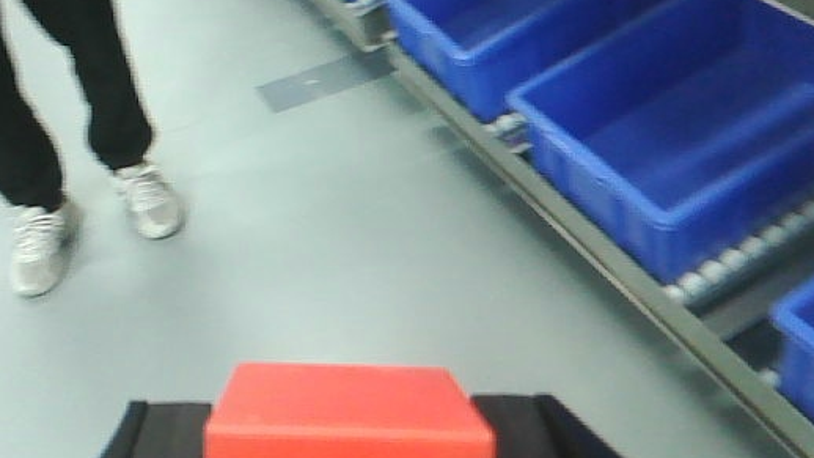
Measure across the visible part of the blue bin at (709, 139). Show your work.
Real size ≈ 38.0 cm
Edges: (640, 19), (759, 225)
Apparent size = sqrt((759 - 640)^2 + (225 - 19)^2) = 238 px
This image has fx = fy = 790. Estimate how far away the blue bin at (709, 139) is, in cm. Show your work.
Depth = focal length * real size / apparent size = 790 * 38.0 / 238 = 126.1 cm
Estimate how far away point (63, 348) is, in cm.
145.1
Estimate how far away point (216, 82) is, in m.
1.97
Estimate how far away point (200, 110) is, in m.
1.85
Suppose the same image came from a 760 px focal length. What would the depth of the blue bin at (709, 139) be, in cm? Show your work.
Depth = focal length * real size / apparent size = 760 * 38.0 / 238 = 121.3 cm
